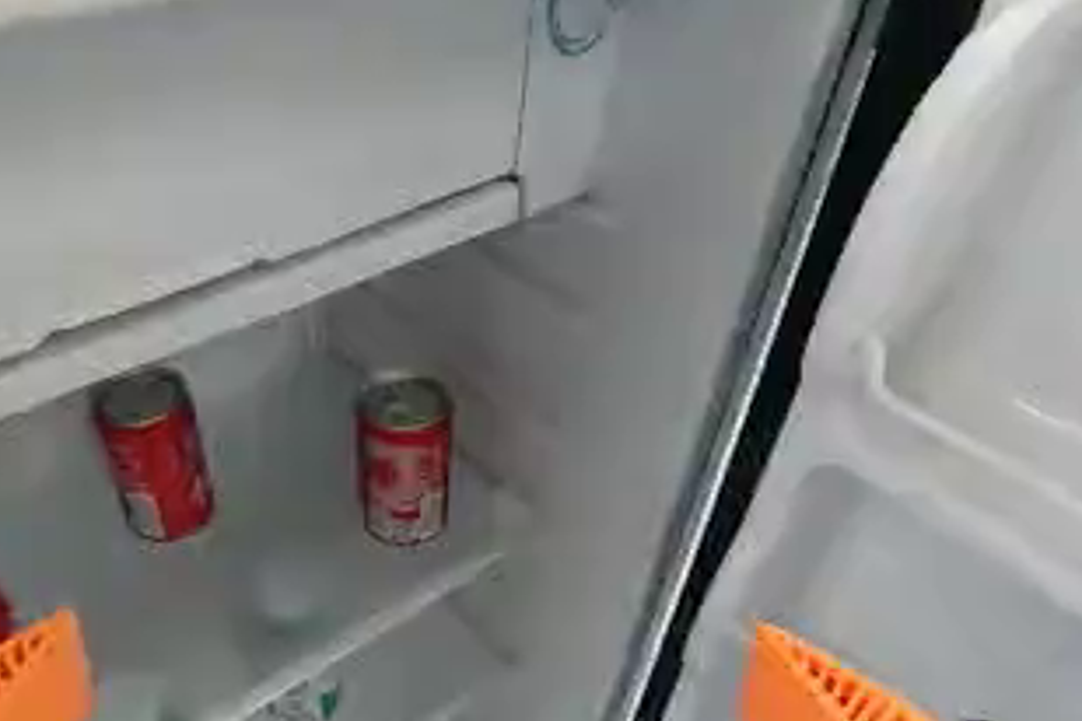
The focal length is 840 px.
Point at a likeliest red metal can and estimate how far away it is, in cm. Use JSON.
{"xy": [404, 418], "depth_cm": 47.7}
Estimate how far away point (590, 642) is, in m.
0.58
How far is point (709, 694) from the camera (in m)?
0.40
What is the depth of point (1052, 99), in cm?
23.7
